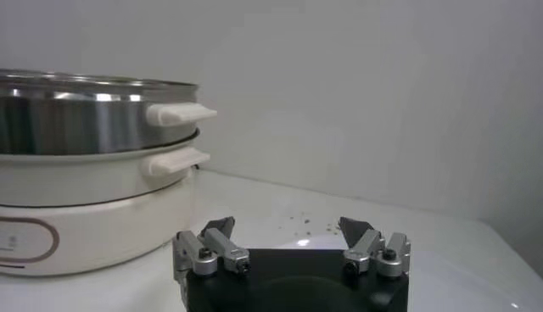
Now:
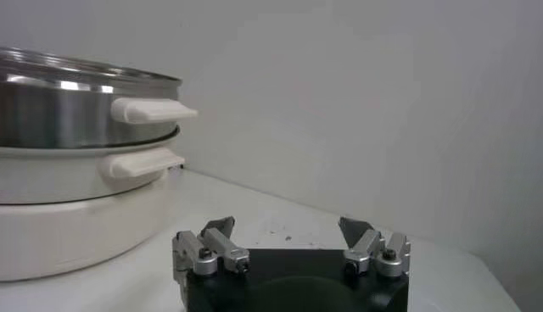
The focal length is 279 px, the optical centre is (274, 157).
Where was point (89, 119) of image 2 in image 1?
[123, 125]
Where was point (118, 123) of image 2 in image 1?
[150, 127]
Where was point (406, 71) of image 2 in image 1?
[402, 54]
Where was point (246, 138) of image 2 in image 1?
[255, 134]
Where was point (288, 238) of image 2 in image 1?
[306, 221]
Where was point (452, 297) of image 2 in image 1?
[465, 260]
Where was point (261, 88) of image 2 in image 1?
[265, 85]
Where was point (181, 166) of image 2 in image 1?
[198, 167]
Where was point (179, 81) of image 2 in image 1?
[195, 86]
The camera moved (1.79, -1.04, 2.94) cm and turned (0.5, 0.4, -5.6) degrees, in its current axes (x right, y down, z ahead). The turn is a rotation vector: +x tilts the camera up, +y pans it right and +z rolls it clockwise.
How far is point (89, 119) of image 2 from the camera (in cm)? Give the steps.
In image 1: (123, 125)
Lens distortion: small
With the camera's turn undone = (123, 125) rotated by (-0.5, -0.4, 5.6) degrees = (124, 113)
Parallax in x = 124 - 89 = 35 px
Pixels from centre = 124 - 274 = -150 px
Depth = (focal length * move right - pixels from centre * move ahead) / parallax = (279 * 1.79 - (-150) * 2.94) / 35 = (499.41 - (-441)) / 35 = 940.41 / 35 = 26.9 cm
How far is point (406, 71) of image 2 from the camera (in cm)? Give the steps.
In image 1: (402, 54)
Lens distortion: small
With the camera's turn undone = (402, 54) rotated by (-0.5, -0.4, 5.6) degrees = (409, 70)
Parallax in x = 409 - 406 = 3 px, too small to triangulate
Depth by eye: about 50.0 cm
